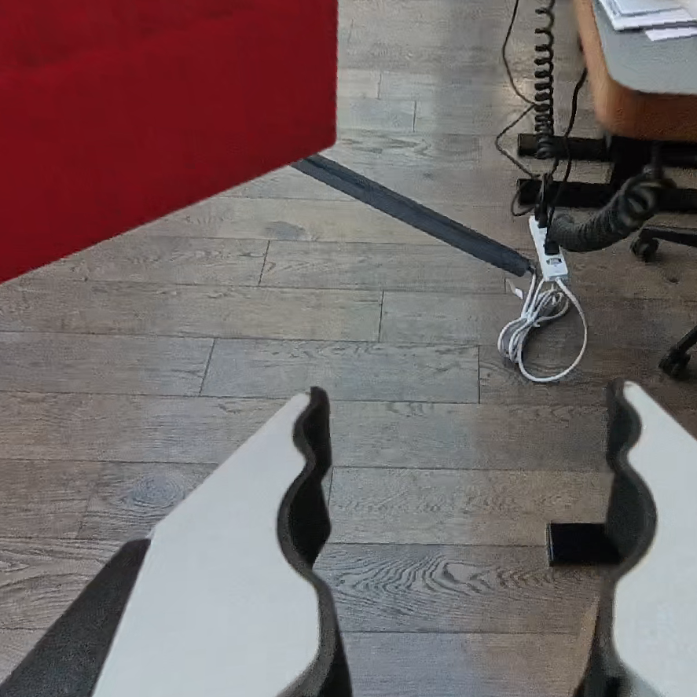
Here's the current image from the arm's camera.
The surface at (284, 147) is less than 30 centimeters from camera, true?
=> Yep.
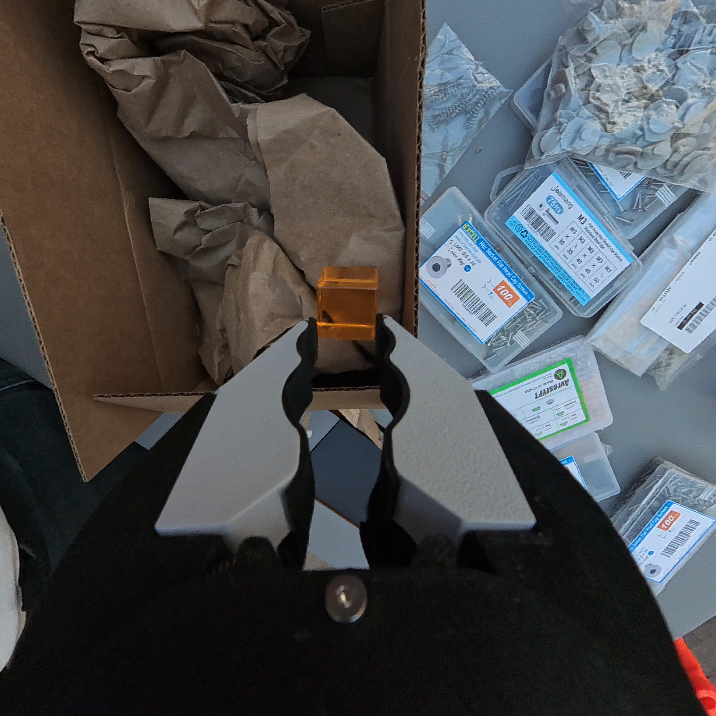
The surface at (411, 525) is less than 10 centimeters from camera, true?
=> Yep.
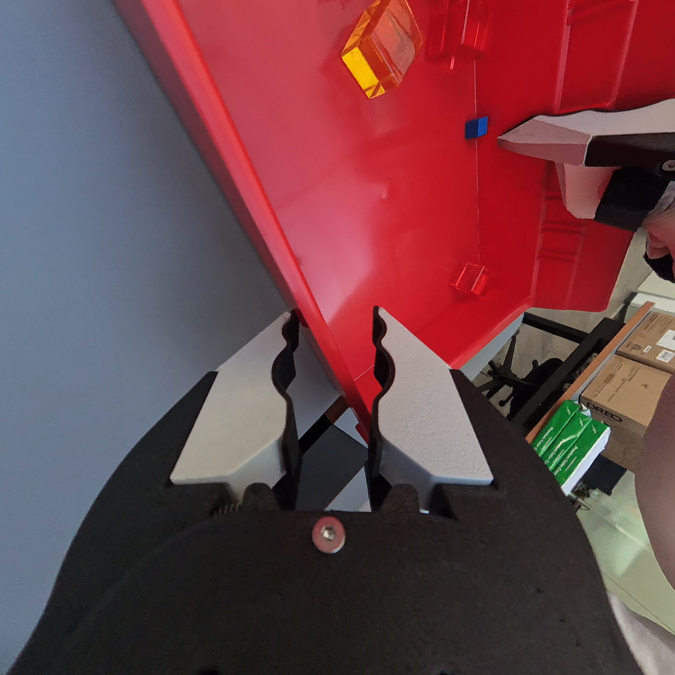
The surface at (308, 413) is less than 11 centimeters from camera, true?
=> Nope.
